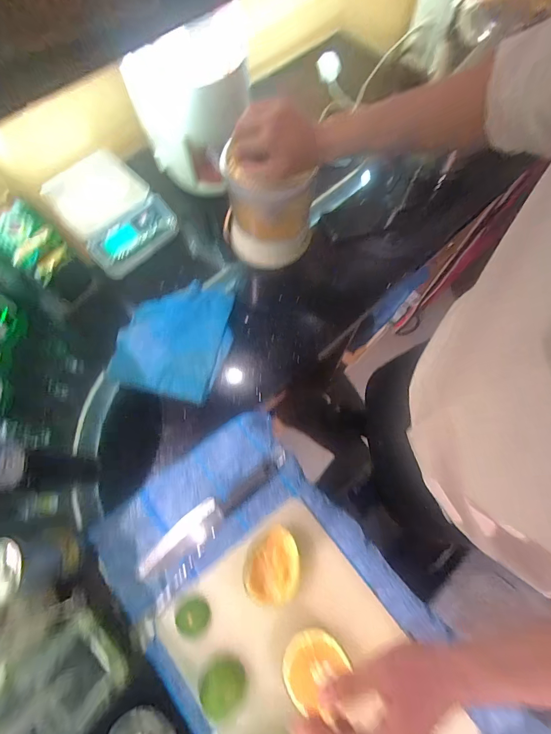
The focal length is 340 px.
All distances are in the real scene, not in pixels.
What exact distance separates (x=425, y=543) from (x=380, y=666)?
898 millimetres

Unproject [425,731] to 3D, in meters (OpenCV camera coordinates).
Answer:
(0.123, 0.300, 0.278)

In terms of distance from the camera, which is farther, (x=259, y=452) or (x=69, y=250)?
(x=69, y=250)

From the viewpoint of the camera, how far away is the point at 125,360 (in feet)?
1.881

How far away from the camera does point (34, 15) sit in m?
0.311

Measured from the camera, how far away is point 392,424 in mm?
1317

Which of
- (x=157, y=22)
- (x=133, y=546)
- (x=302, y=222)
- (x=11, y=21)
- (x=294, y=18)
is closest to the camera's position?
(x=11, y=21)

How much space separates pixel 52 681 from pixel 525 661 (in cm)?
50.5

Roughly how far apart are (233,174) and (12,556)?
1.811 feet

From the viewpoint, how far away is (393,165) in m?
0.683

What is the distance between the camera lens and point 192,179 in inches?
25.69

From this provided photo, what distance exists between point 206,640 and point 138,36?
727 mm

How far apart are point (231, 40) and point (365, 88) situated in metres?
0.382

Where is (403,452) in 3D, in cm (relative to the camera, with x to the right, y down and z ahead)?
(48.8, 32.4, 128.4)

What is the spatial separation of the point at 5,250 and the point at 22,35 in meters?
0.372

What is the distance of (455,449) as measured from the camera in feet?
1.125

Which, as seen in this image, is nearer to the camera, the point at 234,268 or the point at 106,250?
the point at 106,250

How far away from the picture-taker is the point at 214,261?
956mm

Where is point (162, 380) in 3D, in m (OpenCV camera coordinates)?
(-0.187, 0.022, 0.558)

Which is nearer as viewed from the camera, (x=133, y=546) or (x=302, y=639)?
(x=302, y=639)

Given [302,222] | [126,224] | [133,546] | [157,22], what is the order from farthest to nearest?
1. [126,224]
2. [302,222]
3. [133,546]
4. [157,22]

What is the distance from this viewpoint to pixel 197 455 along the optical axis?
0.519 meters

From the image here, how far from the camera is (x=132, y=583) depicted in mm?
458
